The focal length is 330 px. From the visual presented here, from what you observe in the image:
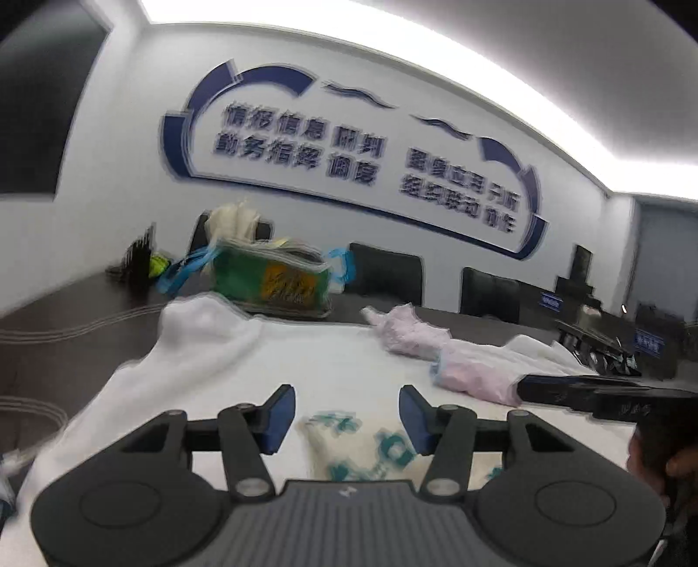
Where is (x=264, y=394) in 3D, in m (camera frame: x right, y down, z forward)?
(-0.106, 0.098, 0.391)

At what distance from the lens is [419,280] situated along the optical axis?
75.39 inches

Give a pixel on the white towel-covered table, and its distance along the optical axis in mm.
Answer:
(349, 362), 556 mm

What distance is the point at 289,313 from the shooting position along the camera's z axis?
30.72 inches

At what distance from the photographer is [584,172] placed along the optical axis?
3104 mm

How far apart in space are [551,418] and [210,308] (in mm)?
622

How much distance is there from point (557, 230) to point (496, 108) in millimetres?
1648

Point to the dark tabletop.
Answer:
[66,340]

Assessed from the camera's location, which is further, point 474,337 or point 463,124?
point 463,124

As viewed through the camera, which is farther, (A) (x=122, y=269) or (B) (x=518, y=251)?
(B) (x=518, y=251)

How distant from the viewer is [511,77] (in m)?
2.265

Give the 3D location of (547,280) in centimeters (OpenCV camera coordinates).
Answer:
(244.8, -44.5, 345.1)

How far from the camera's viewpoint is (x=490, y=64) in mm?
2197

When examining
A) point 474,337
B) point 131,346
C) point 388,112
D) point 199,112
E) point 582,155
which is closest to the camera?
point 131,346

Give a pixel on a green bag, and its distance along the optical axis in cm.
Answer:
[271, 279], 74.1 cm

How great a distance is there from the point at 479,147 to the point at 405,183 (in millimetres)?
949

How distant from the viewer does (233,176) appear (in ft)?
7.771

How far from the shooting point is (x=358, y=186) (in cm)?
264.9

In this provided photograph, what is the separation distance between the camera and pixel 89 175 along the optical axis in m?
1.799

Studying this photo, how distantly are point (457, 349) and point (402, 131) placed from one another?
2527 mm
